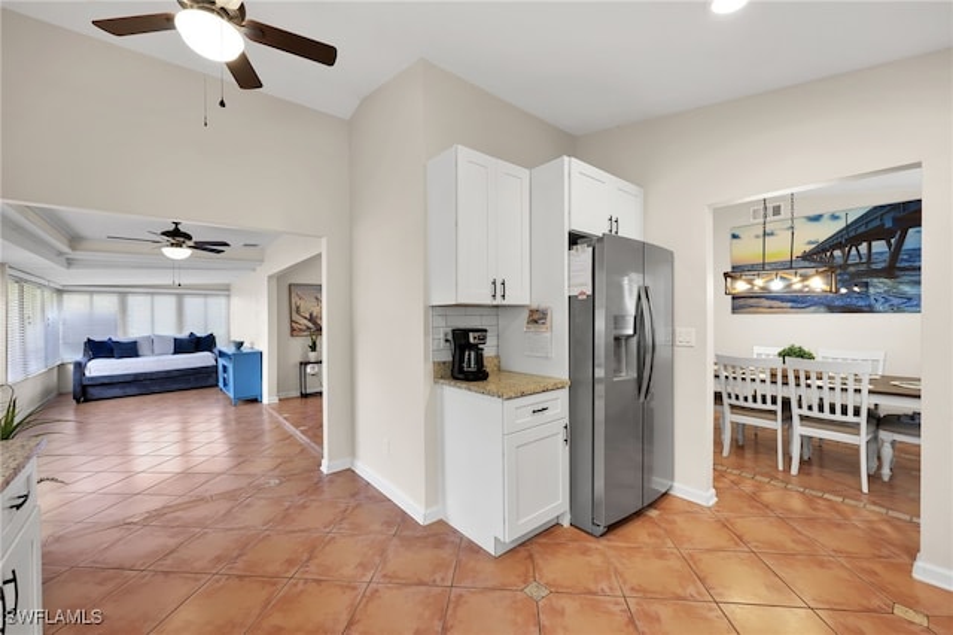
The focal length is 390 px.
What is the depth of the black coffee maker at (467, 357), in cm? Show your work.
Edge pixels: (469, 327), (469, 381)
Physical size ≈ 35.5 cm
Apparent size = 381 − 327 = 54 px
Depth = focal length × physical size ÷ apparent size = 390 × 35.5 ÷ 54 = 256.4 cm
